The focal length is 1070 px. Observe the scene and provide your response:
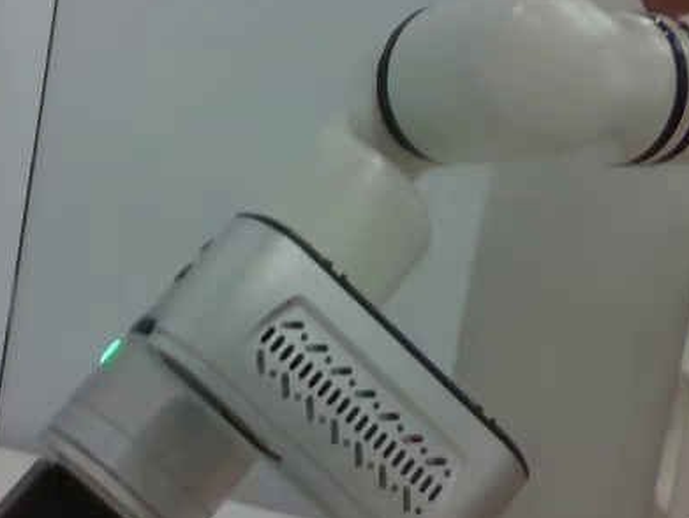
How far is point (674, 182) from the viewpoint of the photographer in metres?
1.997

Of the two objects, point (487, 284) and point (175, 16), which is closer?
point (175, 16)

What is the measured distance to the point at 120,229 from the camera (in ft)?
2.989

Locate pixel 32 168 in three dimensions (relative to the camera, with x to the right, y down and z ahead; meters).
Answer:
(-0.269, -0.079, 0.909)

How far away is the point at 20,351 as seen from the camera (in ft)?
3.010

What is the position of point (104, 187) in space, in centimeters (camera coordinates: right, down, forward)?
(-20.6, -6.2, 91.0)

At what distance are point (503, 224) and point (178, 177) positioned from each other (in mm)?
1139

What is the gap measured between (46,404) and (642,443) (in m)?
1.367

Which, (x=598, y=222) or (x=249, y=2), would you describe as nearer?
(x=249, y=2)

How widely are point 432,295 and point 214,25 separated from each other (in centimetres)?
29.3

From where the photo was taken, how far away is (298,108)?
0.904 meters

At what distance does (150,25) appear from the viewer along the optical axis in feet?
2.963

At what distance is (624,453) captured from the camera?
201.1 centimetres

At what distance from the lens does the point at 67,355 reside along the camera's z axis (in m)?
0.917

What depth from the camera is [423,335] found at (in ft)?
3.001

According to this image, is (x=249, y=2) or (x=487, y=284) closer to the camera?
(x=249, y=2)

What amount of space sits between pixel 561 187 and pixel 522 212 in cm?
8.2

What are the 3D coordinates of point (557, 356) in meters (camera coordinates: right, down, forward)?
(0.383, 0.177, 1.993)

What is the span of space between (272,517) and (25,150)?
37.0 centimetres

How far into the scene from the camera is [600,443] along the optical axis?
6.583ft

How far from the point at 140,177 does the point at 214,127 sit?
7.7cm
